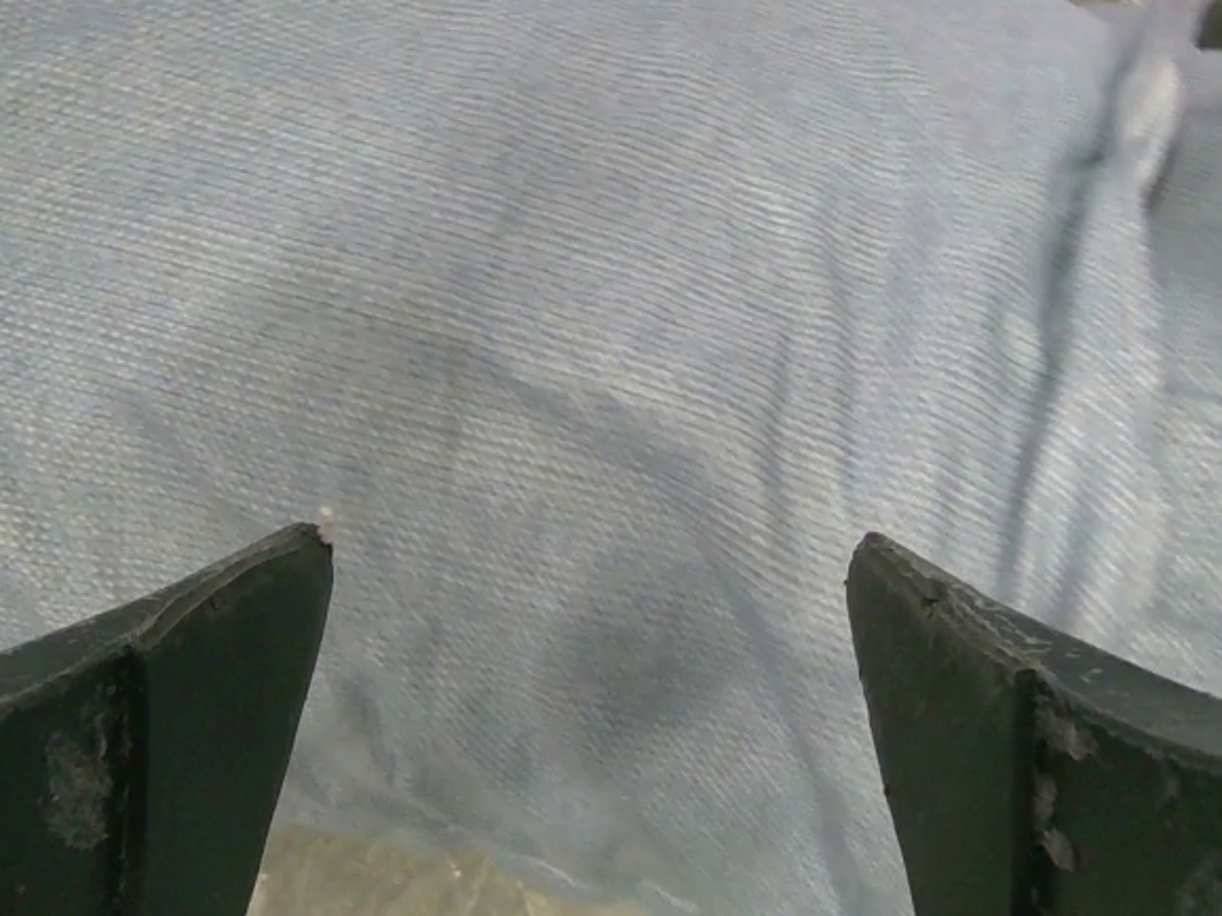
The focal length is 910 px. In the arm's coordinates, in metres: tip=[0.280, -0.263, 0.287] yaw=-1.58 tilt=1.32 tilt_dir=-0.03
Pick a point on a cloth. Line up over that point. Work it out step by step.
Cloth: at (646, 252)
Going straight down, the gripper lands at: (569, 633)
Error right in the image ≈ 0.015 m
Error up in the image ≈ 0.084 m
Image right, in the arm's axes = (cos(yaw), sin(yaw)) = (cos(-1.58), sin(-1.58)) = (-0.009, -1.000)
Image up, in the arm's axes = (-sin(yaw), cos(yaw)) = (1.000, -0.009)
Move = error right × image right + error up × image up = 0.015 × (-0.009, -1.000) + 0.084 × (1.000, -0.009) = (0.084, -0.016) m
Target = tip + move = (0.280, -0.263) + (0.084, -0.016) = (0.364, -0.279) m
Distance to move = √(0.084² + (-0.016)²) = 0.086 m
Lined up already (within 0.02 m)? 0.086 ≥ 0.02, so no
